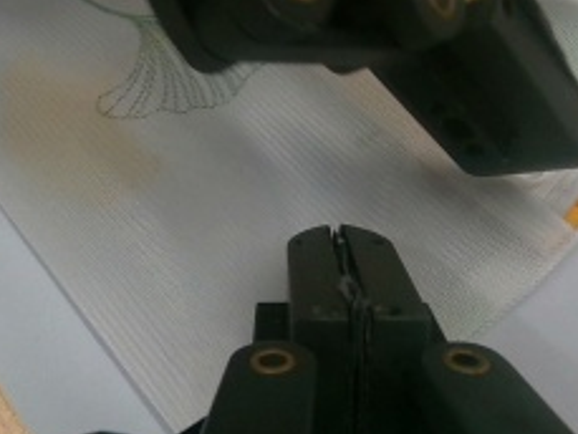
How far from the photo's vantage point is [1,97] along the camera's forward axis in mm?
147

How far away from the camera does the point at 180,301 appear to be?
0.393 ft

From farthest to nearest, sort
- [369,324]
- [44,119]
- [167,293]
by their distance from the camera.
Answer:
[44,119] → [167,293] → [369,324]

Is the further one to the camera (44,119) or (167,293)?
(44,119)

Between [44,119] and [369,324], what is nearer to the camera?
[369,324]

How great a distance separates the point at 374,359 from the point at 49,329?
0.272 feet

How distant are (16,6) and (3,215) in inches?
2.56

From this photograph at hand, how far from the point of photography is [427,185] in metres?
0.12

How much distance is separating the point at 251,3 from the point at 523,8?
49mm

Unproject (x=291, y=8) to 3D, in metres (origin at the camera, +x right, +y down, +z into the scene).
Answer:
(0.000, -0.026, 0.069)

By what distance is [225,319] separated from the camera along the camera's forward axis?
0.12m

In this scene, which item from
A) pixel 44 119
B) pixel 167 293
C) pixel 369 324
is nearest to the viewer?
pixel 369 324

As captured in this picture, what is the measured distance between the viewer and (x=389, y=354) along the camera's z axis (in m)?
0.07

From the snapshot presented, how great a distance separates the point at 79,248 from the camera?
5.03 inches

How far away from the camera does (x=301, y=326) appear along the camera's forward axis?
73mm

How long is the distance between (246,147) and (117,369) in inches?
2.28

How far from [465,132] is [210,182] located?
58 mm

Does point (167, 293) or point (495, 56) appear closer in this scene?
point (495, 56)

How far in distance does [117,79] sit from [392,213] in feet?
0.26

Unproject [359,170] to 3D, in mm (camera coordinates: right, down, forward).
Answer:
(16, -10, 124)

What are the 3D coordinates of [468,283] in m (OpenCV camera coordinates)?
(0.037, 0.014, 0.111)

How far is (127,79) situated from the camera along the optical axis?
0.470ft

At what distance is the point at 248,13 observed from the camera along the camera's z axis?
69 mm
